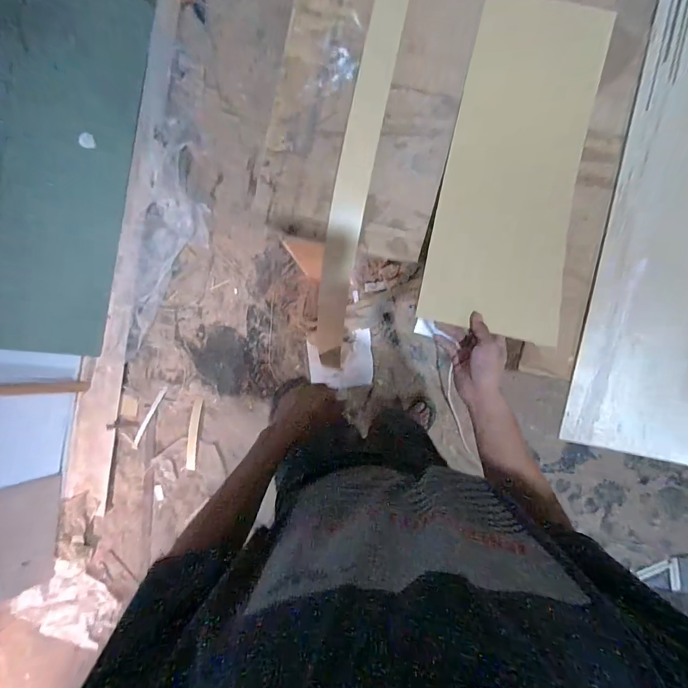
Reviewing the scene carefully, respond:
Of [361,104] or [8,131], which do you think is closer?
[361,104]

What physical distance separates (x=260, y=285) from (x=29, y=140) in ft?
2.97

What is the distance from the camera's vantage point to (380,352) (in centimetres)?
145.6

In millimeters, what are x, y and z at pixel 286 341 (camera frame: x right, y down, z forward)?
(-233, -4, 1496)

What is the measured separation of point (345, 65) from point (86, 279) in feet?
4.59

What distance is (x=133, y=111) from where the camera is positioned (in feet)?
4.95

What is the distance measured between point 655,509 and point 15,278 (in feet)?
8.46

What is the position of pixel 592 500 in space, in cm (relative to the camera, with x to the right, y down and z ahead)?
(97.7, 62.1, 142.1)

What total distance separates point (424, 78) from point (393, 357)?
95.4cm

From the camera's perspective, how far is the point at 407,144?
647mm

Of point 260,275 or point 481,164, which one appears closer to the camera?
point 481,164

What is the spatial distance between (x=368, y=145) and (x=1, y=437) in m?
1.82

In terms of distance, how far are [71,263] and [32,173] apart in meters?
0.32

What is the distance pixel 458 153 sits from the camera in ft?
2.12

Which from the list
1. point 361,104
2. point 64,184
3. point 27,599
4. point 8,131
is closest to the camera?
point 361,104

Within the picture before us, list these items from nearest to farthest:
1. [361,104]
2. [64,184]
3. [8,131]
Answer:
[361,104] < [8,131] < [64,184]

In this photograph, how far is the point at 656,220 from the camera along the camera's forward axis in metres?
0.62

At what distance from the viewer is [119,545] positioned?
153.7 cm

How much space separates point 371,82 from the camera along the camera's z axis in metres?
0.62

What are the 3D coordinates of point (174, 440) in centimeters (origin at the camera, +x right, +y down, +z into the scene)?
(-71.0, 41.0, 152.4)

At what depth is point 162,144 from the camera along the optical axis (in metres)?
1.51

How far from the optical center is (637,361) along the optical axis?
620 mm

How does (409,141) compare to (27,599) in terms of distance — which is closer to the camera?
(409,141)
